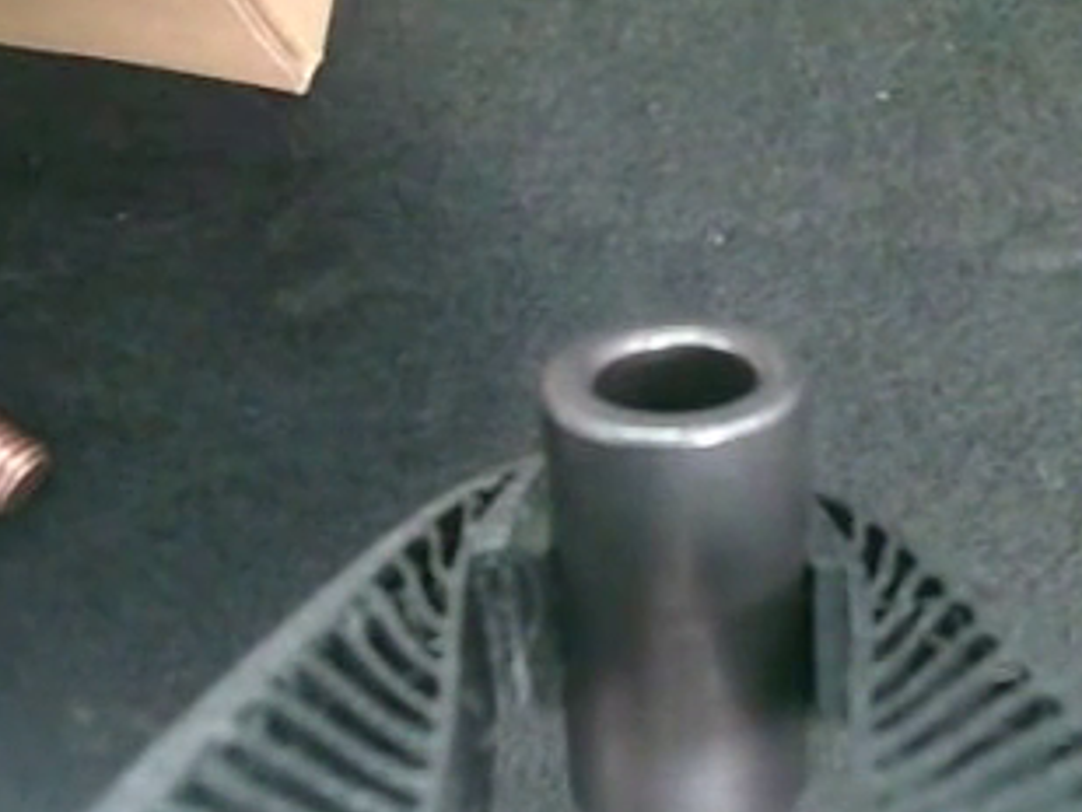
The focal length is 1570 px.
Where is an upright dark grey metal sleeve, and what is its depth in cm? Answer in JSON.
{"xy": [674, 624], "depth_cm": 11.3}
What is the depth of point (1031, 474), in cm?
19.7
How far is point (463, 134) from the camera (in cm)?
20.4
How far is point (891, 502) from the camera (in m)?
0.20
